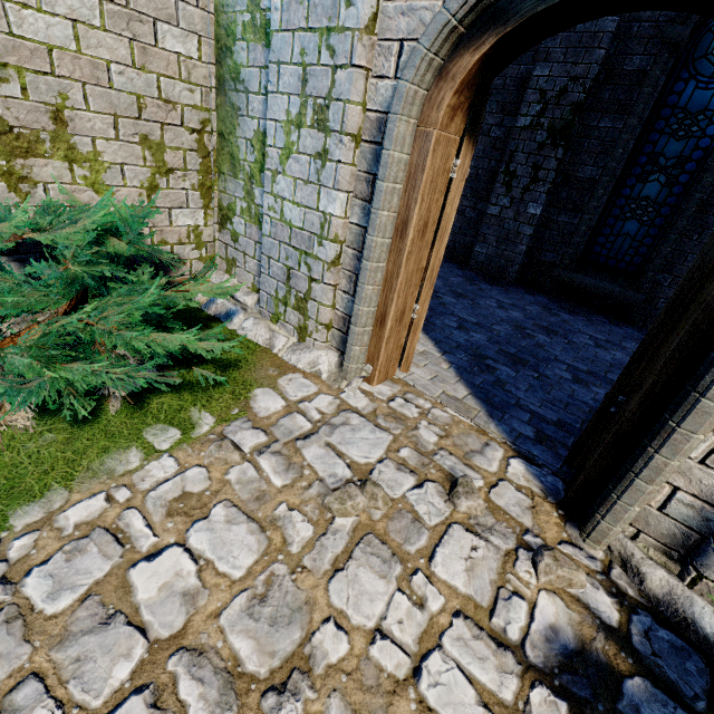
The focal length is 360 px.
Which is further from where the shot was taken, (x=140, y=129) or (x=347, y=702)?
(x=140, y=129)

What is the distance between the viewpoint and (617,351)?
5.10 meters

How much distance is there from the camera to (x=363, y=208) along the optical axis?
2.73m

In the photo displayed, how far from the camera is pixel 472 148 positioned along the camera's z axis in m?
2.59

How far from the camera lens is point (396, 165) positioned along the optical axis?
7.73 feet

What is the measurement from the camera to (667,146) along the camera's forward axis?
5797mm

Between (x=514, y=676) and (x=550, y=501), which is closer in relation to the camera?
(x=514, y=676)

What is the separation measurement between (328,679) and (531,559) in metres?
1.25

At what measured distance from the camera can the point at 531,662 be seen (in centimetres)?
170

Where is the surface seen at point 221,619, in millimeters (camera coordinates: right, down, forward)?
(-661, 1281, 1740)

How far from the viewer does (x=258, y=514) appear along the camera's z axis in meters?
2.15

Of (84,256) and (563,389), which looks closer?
(84,256)

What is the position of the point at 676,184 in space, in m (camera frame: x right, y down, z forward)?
(5.24, -2.83, 5.86)

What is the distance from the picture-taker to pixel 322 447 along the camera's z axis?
8.45 ft

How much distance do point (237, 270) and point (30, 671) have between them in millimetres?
3611

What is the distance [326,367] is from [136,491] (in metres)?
1.71

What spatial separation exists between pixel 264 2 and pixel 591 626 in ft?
15.7

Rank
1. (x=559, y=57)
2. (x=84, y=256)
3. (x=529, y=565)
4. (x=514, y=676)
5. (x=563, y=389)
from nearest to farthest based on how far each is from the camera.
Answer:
(x=514, y=676)
(x=529, y=565)
(x=84, y=256)
(x=563, y=389)
(x=559, y=57)

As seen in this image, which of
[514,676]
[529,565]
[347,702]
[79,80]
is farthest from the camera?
[79,80]

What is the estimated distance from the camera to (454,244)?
26.5ft

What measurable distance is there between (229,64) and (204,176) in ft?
3.49

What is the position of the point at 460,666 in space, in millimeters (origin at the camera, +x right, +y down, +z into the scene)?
(488, 1464, 1688)

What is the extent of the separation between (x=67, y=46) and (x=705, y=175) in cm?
765
